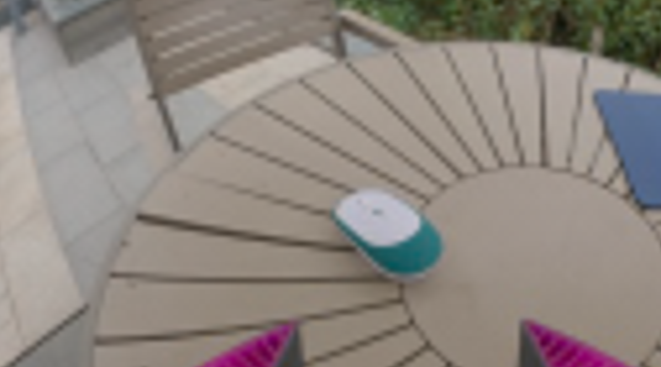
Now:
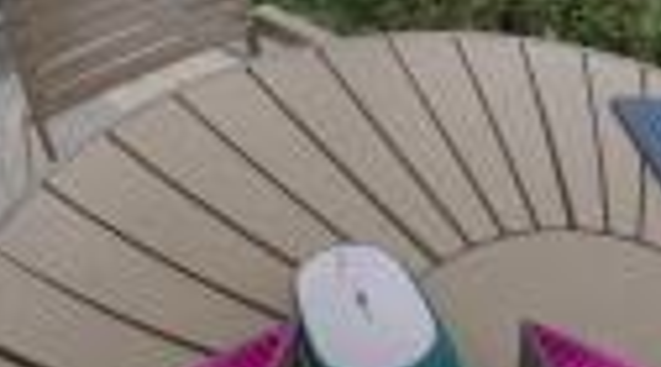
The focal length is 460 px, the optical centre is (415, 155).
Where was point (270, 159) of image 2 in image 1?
[366, 123]
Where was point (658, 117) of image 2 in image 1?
[627, 106]
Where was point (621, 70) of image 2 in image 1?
[611, 71]
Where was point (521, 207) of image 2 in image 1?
[515, 155]
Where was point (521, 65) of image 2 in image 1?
[535, 67]
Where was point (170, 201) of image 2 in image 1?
[305, 145]
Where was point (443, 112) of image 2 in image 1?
[475, 98]
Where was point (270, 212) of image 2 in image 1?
[367, 152]
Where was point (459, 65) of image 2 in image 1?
[491, 67]
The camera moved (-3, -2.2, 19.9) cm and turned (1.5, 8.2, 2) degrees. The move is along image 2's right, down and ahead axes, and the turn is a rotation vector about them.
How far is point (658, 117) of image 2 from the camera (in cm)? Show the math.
Match in image 1: (627, 106)
Lens distortion: too large to triangulate
Estimated depth: about 36.6 cm
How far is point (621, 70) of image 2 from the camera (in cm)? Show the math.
Match in image 1: (611, 71)
Lens distortion: too large to triangulate
Estimated depth: about 44.3 cm
